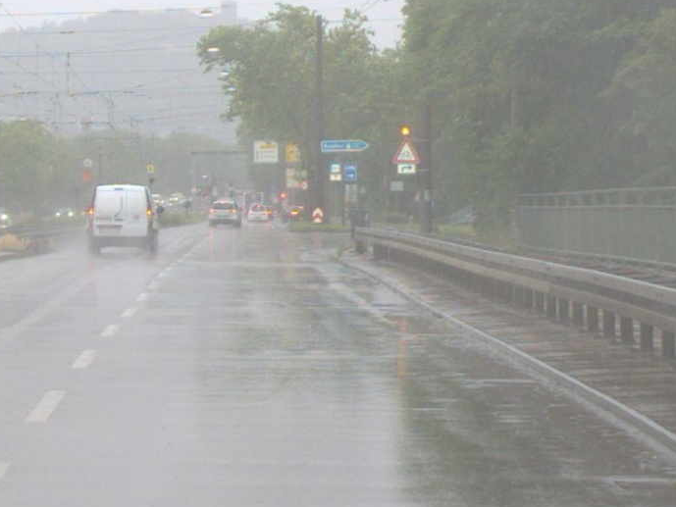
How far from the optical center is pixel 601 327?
3224cm

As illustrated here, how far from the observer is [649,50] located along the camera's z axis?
74754mm

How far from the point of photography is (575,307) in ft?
119

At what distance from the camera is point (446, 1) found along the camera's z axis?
7982 centimetres
